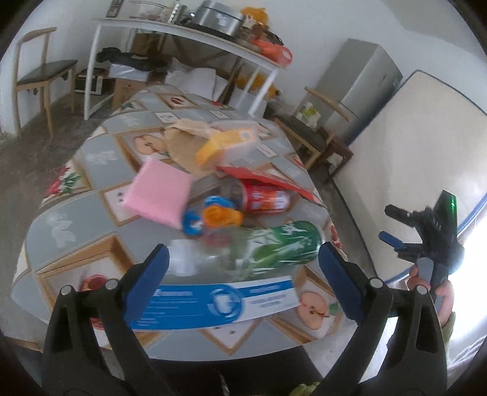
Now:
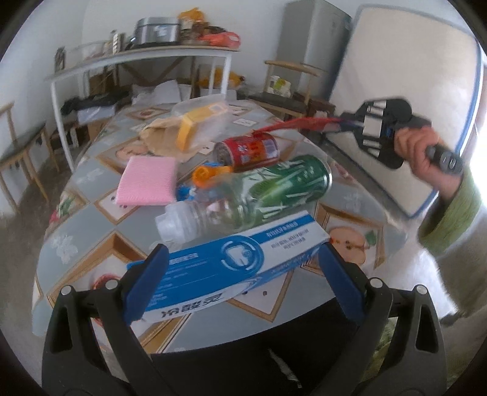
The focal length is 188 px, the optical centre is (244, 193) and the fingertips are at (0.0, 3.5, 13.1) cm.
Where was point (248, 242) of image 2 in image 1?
[234, 294]
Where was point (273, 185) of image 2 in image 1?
[271, 251]
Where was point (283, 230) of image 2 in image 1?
[266, 290]
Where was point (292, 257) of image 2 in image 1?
[264, 315]
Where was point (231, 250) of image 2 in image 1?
[219, 297]
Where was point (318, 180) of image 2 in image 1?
[310, 252]
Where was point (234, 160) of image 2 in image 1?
[246, 204]
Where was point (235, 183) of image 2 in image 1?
[241, 242]
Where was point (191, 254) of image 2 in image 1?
[186, 291]
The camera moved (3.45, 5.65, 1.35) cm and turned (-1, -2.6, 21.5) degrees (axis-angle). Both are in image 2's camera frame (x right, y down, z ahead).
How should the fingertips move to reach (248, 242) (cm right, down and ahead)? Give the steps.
Same point in image 1: (234, 294)
Lens distortion: too large to triangulate
Depth ≈ 17.6 cm
Right of the camera = (x - centre x) * depth / focal length = (248 - 244) * 17.6 / 188 = 0.4 cm
Down from the camera = (y - centre y) * depth / focal length = (242 - 193) * 17.6 / 188 = 4.6 cm
Offset = (right, down, depth) - fingertips = (0.4, 4.6, 17.6) - (0.0, 3.5, 13.1) = (0.4, 1.1, 4.5) cm
Between the fingers? no
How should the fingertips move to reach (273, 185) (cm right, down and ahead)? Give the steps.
Same point in image 1: (271, 251)
Lens distortion: small
Without the rotation = (271, 251) rotated by (1, 2.6, -21.5) degrees = (298, 233)
Shift in y = 233 - 185 = 48 px
Pixels from centre = 233 - 193 = 40 px
Depth = (focal length * move down - pixels from centre * move ahead) / shift = (188 * 5.65 - 40 * 1.35) / 48 = (1062.2 - 54) / 48 = 1008.2 / 48 = 21.0 cm
Right of the camera = (x - centre x) * depth / focal length = (273 - 244) * 21.0 / 188 = 3.2 cm
Down from the camera = (y - centre y) * depth / focal length = (185 - 193) * 21.0 / 188 = -0.9 cm
Offset = (right, down, depth) - fingertips = (3.2, -0.9, 21.0) - (0.0, 3.5, 13.1) = (3.2, -4.4, 7.9) cm
Between the fingers? no
